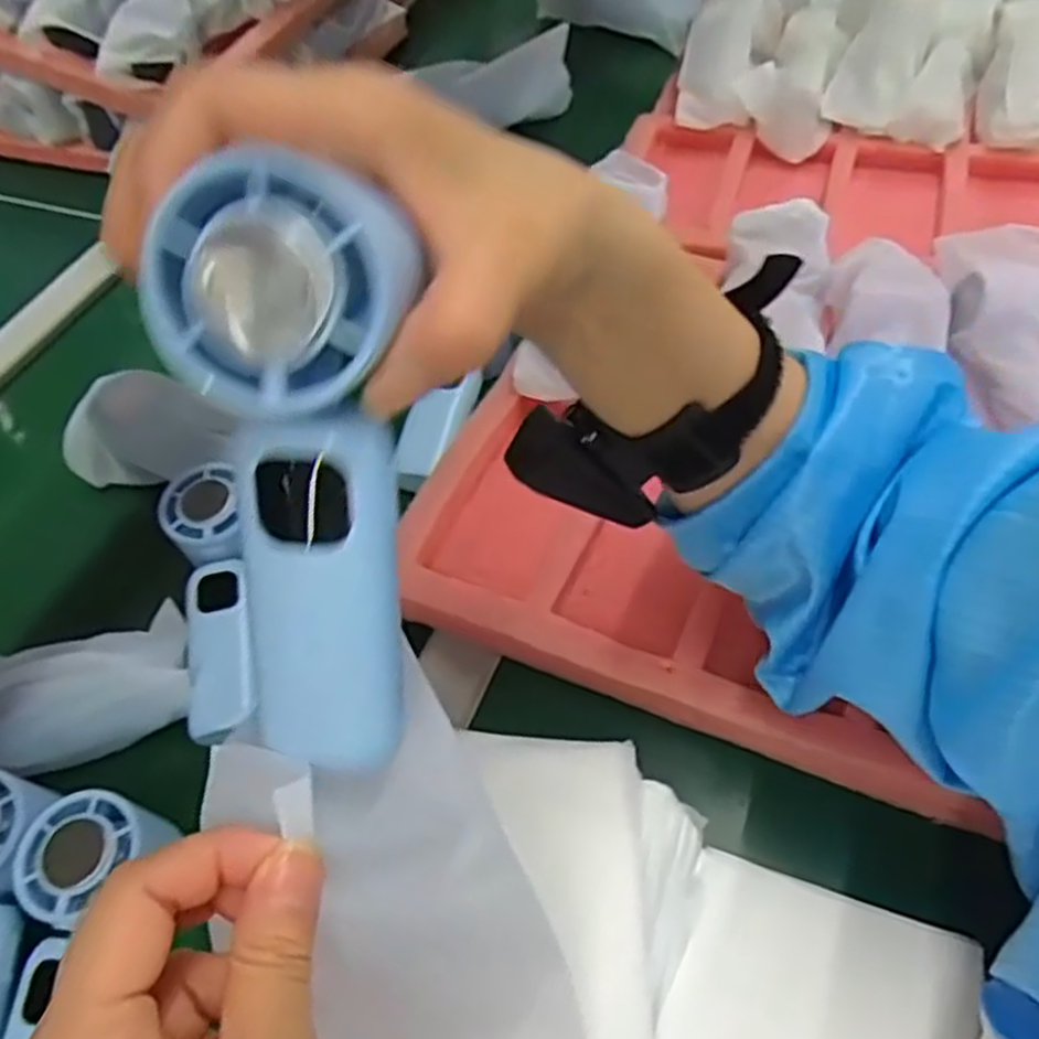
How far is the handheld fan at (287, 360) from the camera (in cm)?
21.8
